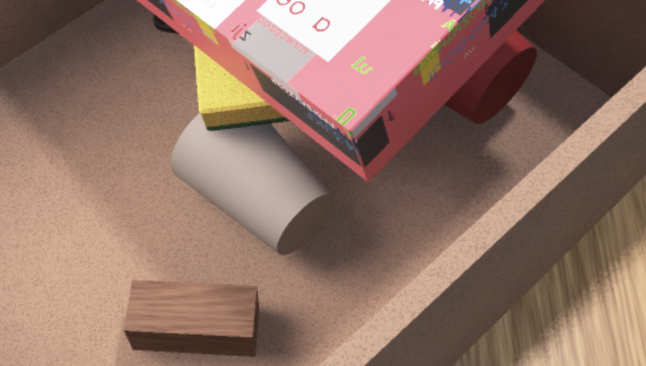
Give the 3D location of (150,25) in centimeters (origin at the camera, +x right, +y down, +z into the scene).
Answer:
(-13.4, -12.2, 68.8)

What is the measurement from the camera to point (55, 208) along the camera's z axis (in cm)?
60.4

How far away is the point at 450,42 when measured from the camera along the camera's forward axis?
44.5cm

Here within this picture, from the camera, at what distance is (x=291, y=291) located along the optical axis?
0.576 meters

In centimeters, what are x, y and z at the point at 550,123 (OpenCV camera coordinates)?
(16.1, -4.3, 64.5)

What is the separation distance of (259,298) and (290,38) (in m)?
0.190

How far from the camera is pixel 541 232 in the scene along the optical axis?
18.76 inches

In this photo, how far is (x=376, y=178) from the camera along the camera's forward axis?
62.0 cm

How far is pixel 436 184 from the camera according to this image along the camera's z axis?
0.617 m

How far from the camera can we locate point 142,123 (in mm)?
641

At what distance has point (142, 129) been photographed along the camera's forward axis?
0.638m

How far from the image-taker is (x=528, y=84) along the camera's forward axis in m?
0.662

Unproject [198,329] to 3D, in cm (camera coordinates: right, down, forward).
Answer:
(-7.4, 8.6, 52.7)
